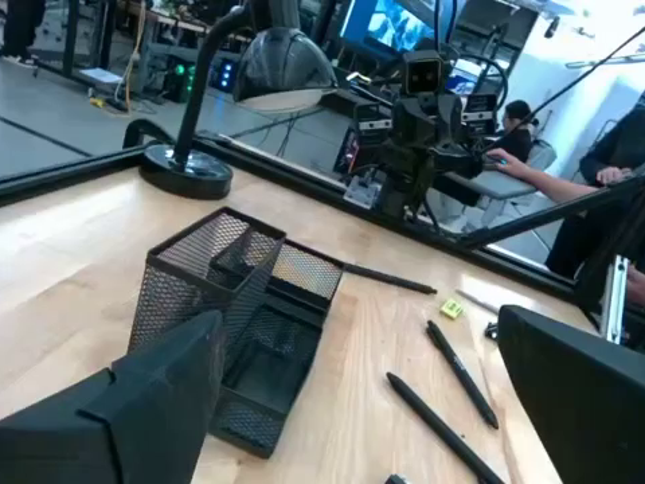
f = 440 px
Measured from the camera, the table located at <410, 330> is 46.2cm away.
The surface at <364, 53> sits 133.0cm from the camera.
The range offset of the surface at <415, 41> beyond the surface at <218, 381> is 137.5cm.
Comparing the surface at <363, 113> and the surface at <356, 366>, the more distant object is the surface at <363, 113>.
